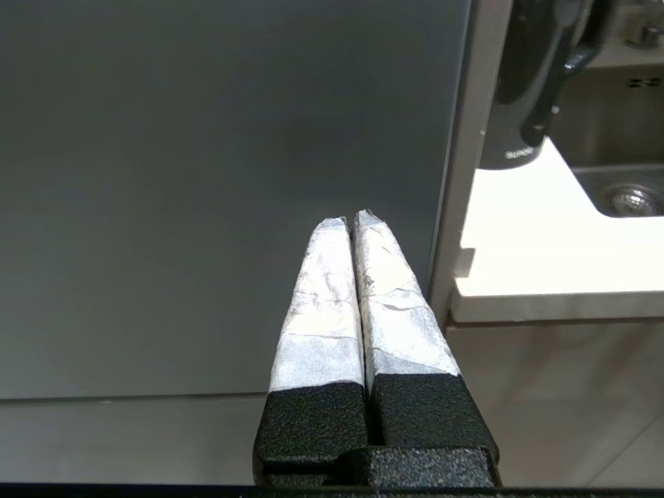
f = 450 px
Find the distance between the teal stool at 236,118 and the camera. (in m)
Not in frame.
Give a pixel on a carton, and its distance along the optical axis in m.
Not visible.
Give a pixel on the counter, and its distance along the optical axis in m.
530,255, 0.451 m
